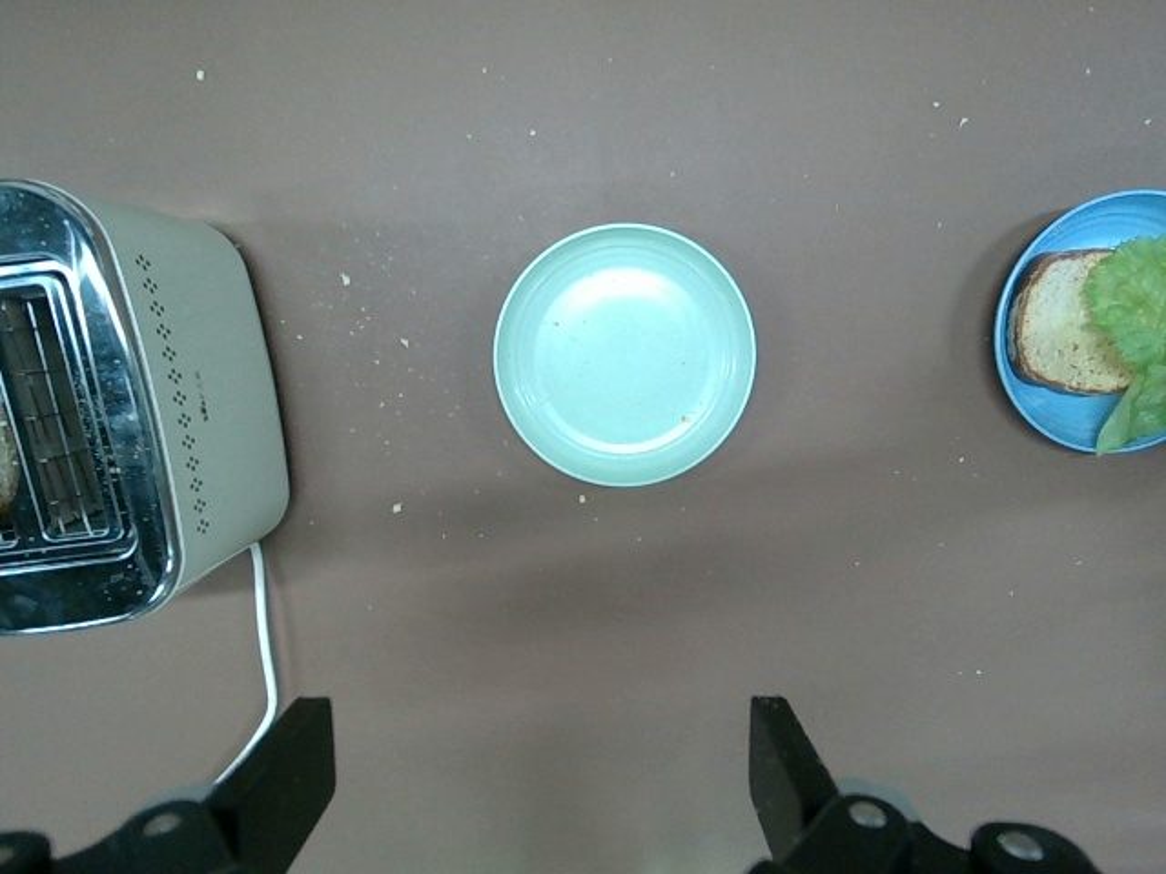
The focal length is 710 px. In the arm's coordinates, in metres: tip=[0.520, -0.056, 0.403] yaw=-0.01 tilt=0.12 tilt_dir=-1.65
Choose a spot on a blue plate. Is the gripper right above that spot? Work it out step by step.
Blue plate: pixel (625, 346)
Spot straight below the gripper: (579, 419)
Gap right in the picture ≈ 0.037 m
Gap up in the picture ≈ 0.056 m
Picture right, in the arm's axes = (cos(yaw), sin(yaw)) = (cos(-0.01), sin(-0.01)) = (1.000, -0.010)
Picture up, in the arm's axes = (-sin(yaw), cos(yaw)) = (0.010, 1.000)
Move = gap right × picture right + gap up × picture up = 0.037 × (1.000, -0.010) + 0.056 × (0.010, 1.000) = (0.038, 0.056) m
New position = tip + move = (0.520, -0.056) + (0.038, 0.056) = (0.558, 0.000) m
Distance to move = √(0.038² + 0.056²) = 0.068 m
Lined up (within 0.02 m)? 0.068 ≥ 0.02, so no
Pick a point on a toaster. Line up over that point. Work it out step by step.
Toaster: pixel (143, 463)
Spot straight below the gripper: (579, 419)
Gap right in the picture ≈ -0.236 m
Gap up in the picture ≈ 0.010 m, after correcting for the viewing angle (in raw pixels, the point is below the landing spot)
Picture right, in the arm's axes = (cos(yaw), sin(yaw)) = (cos(-0.01), sin(-0.01)) = (1.000, -0.010)
Picture up, in the arm's axes = (-sin(yaw), cos(yaw)) = (0.010, 1.000)
Move = gap right × picture right + gap up × picture up = -0.236 × (1.000, -0.010) + 0.010 × (0.010, 1.000) = (-0.236, 0.012) m
New position = tip + move = (0.520, -0.056) + (-0.236, 0.012) = (0.284, -0.044) m
Distance to move = √((-0.236)² + 0.012²) = 0.236 m
Already lined up (within 0.02 m)? 0.236 ≥ 0.02, so no
